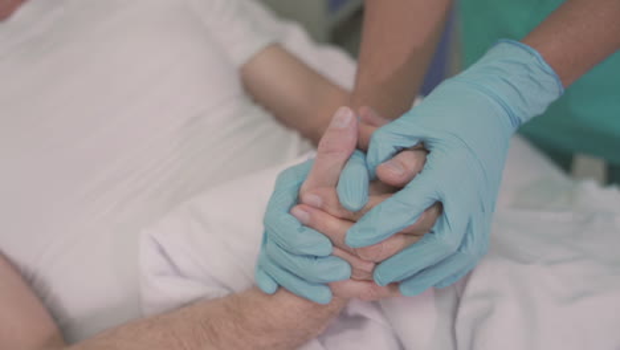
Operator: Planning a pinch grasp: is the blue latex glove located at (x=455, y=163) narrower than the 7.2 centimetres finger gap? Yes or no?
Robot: No
